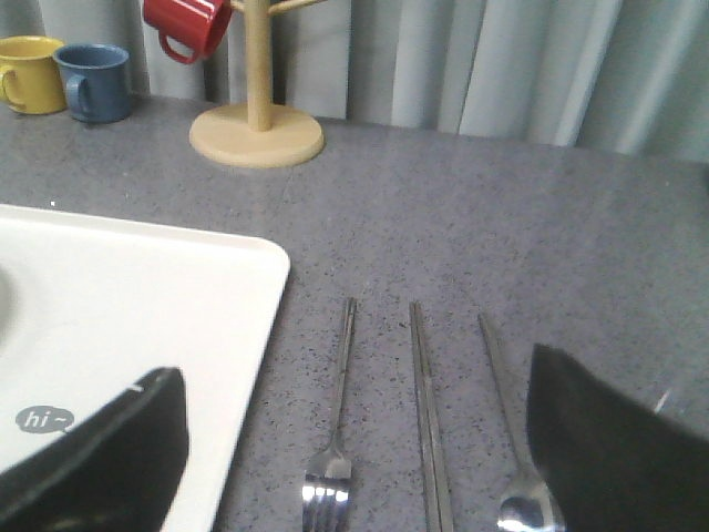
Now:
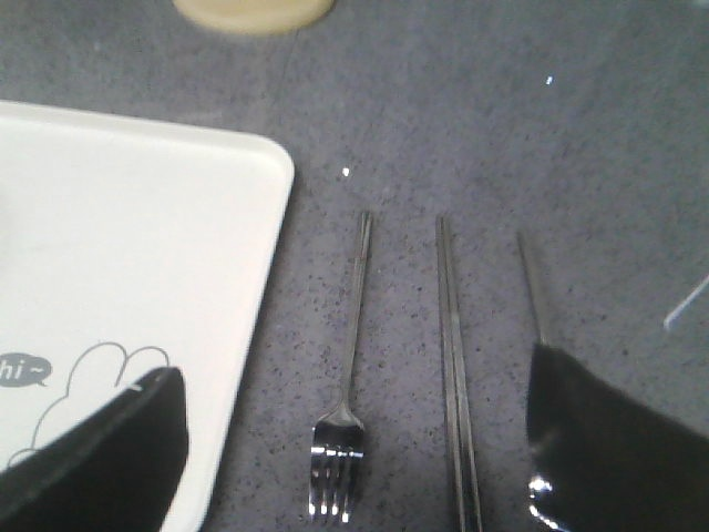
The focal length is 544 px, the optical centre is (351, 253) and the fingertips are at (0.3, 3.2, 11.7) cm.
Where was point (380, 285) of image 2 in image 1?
[363, 355]
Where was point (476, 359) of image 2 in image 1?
[447, 415]
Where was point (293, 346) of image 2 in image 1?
[287, 403]
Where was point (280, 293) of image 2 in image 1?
[276, 360]
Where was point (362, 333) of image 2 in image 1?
[348, 393]
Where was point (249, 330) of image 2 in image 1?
[250, 386]
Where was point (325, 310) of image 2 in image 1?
[315, 375]
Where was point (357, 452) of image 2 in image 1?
[344, 486]
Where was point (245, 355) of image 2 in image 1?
[245, 408]
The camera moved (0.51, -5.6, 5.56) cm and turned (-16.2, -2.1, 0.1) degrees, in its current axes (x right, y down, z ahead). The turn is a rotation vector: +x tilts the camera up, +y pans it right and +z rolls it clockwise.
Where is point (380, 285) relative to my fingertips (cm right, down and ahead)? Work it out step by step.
Same point in image 1: (363, 355)
Lens distortion: small
With the camera's turn undone = (363, 355) rotated by (16.2, 2.1, -0.1) degrees = (383, 200)
Shift in y = 200 − 285 = -85 px
Pixels from centre = 200 − 253 = -53 px
Depth = (focal length × move down − pixels from centre × move ahead) ÷ shift = (544 × (-5.6) − (-53) × 5.56) ÷ (-85) = (-3046.4 − (-294.68)) ÷ (-85) = -2751.72 ÷ (-85) = 32.4 cm
Right of the camera = (x − centre x) × depth ÷ focal length = (380 − 351) × 32.4 ÷ 544 = 1.7 cm
Down from the camera = (y − centre y) × depth ÷ focal length = (285 − 253) × 32.4 ÷ 544 = 1.9 cm
Offset = (right, down, depth) − fingertips = (1.7, 1.9, 32.4) − (0.3, 3.2, 11.7) = (1.4, -1.3, 20.7) cm
Would the fingertips close on that exact spot? no
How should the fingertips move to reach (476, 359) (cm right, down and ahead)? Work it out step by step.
Same point in image 1: (447, 415)
Lens distortion: small
With the camera's turn undone = (447, 415) rotated by (16.2, 2.1, -0.1) degrees = (464, 257)
Shift in y = 257 − 359 = -102 px
Pixels from centre = 257 − 253 = 4 px
Depth = (focal length × move down − pixels from centre × move ahead) ÷ shift = (544 × (-5.6) − 4 × 5.56) ÷ (-102) = (-3046.4 − 22.24) ÷ (-102) = -3068.64 ÷ (-102) = 30.1 cm
Right of the camera = (x − centre x) × depth ÷ focal length = (476 − 351) × 30.1 ÷ 544 = 6.9 cm
Down from the camera = (y − centre y) × depth ÷ focal length = (359 − 253) × 30.1 ÷ 544 = 5.9 cm
Offset = (right, down, depth) − fingertips = (6.9, 5.9, 30.1) − (0.3, 3.2, 11.7) = (6.6, 2.7, 18.4) cm
Would the fingertips close on that exact spot? no
